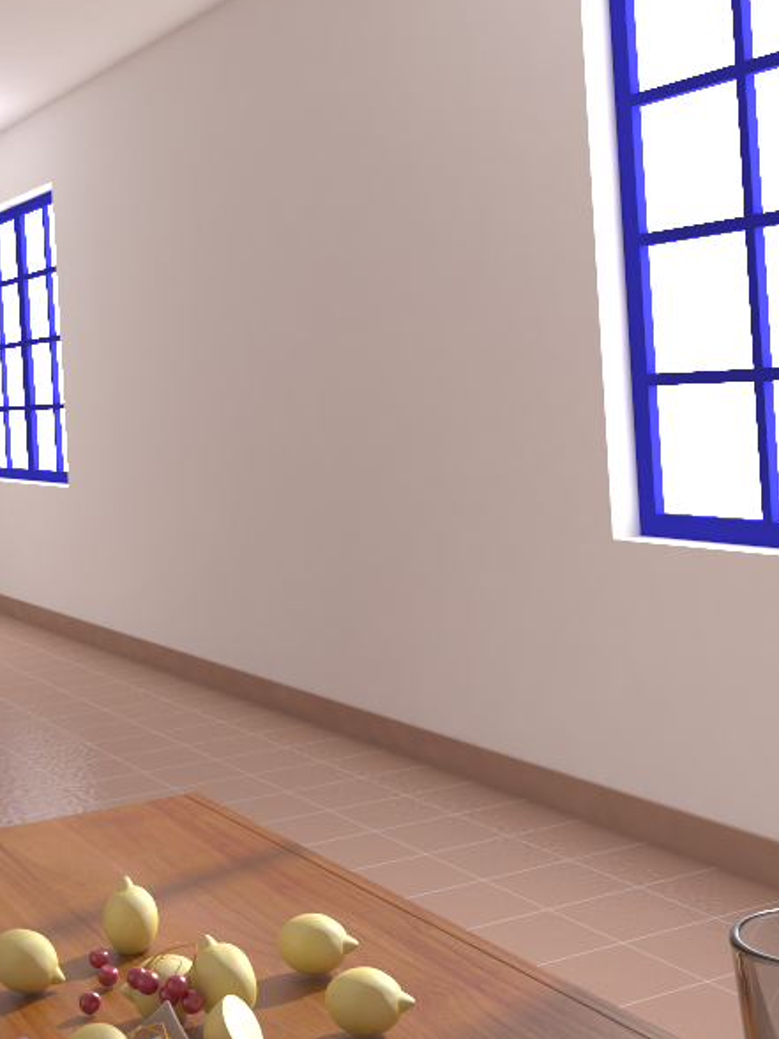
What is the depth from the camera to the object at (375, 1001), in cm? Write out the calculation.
Edges: (338, 974), (393, 1027)
Physical span across the view: about 4.5 cm
Apparent span = sqrt((393 - 338)^2 + (1027 - 974)^2) = 76 px
Focal length: about 1570 px
Distance from the camera = focal length * physical span / apparent span = 1570 * 4.5 / 76 = 93.0 cm
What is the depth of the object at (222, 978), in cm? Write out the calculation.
Edges: (208, 934), (208, 1013)
Physical span across the view: about 4.8 cm
Apparent span = 1013 - 934 = 79 px
Distance from the camera = focal length * physical span / apparent span = 1570 * 4.8 / 79 = 95.4 cm
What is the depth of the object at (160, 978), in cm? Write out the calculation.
Edges: (125, 996), (191, 960)
Physical span across the view: about 4.7 cm
Apparent span = sqrt((191 - 125)^2 + (996 - 960)^2) = 75 px
Distance from the camera = focal length * physical span / apparent span = 1570 * 4.7 / 75 = 98.4 cm
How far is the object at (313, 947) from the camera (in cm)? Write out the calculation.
Edges: (287, 921), (338, 967)
Physical span across the view: about 4.5 cm
Apparent span = sqrt((338 - 287)^2 + (967 - 921)^2) = 69 px
Distance from the camera = focal length * physical span / apparent span = 1570 * 4.5 / 69 = 102.4 cm
